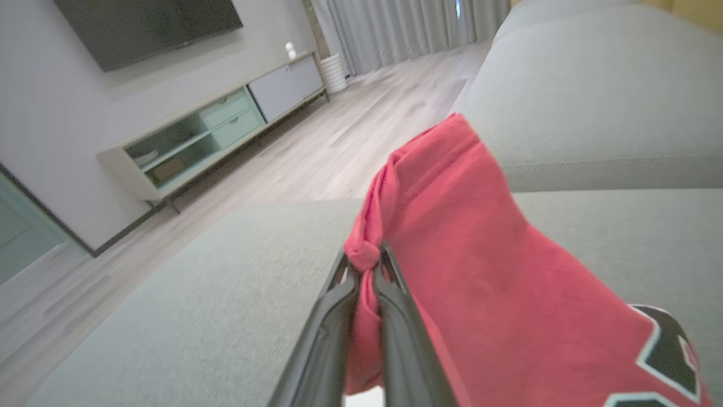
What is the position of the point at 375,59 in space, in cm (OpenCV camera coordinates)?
(17.2, -207.2, 344.1)

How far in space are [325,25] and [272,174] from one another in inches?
98.12

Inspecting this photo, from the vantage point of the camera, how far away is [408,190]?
0.438 feet

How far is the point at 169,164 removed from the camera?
1829mm

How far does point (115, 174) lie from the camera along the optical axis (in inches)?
66.90

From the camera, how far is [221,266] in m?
0.398

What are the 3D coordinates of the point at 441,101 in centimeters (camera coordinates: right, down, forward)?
(50.7, -79.5, 176.8)

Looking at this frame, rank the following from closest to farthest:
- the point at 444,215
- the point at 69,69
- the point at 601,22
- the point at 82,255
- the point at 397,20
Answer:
the point at 444,215
the point at 601,22
the point at 69,69
the point at 82,255
the point at 397,20

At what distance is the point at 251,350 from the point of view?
258mm

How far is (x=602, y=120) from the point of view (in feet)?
1.314

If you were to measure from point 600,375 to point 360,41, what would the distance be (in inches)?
157.75

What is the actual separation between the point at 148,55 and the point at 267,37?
120.0 cm

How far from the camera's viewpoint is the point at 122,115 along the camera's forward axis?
5.629ft

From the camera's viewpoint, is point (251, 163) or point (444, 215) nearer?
point (444, 215)

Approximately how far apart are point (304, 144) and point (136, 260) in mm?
1250

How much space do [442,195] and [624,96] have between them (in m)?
0.504

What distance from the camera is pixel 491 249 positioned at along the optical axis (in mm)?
140

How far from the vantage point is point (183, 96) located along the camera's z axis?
201.3 cm

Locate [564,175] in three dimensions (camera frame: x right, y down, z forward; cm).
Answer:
(29.1, -7.2, 39.4)

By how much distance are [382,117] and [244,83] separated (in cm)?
106.9

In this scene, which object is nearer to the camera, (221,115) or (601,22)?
(601,22)

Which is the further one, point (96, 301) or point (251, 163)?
point (251, 163)

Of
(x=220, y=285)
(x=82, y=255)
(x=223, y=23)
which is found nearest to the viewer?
(x=220, y=285)
